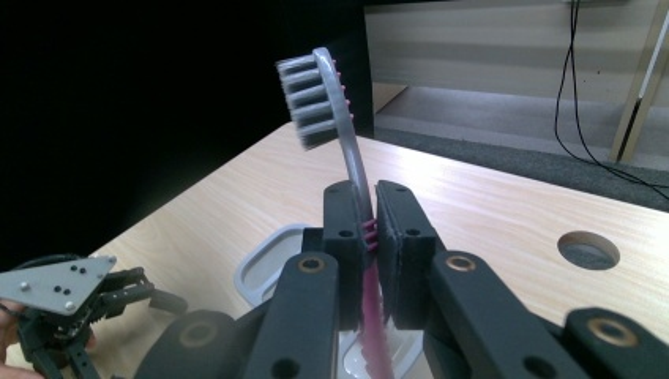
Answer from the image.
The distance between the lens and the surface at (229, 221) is 50.1 centimeters.
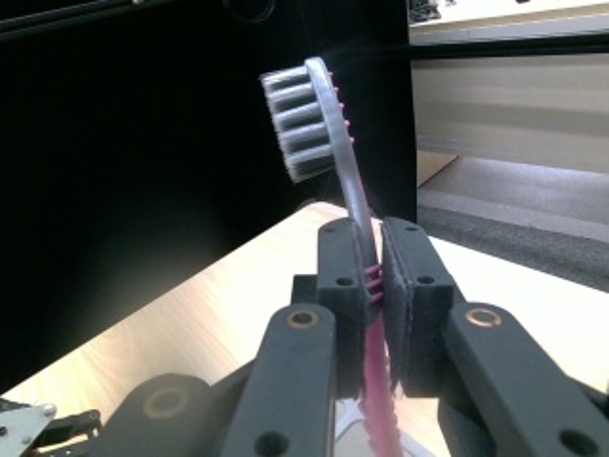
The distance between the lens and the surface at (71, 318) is 114.1 centimeters.
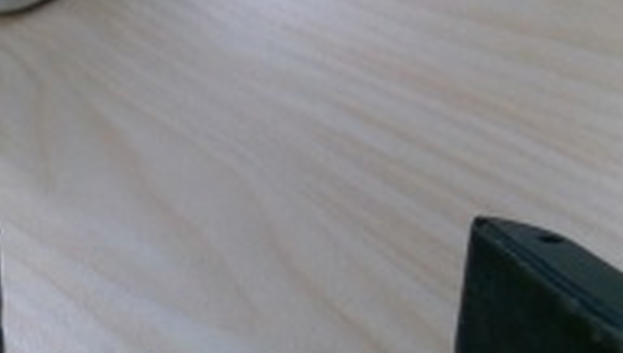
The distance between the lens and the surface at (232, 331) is 13.5 centimeters.
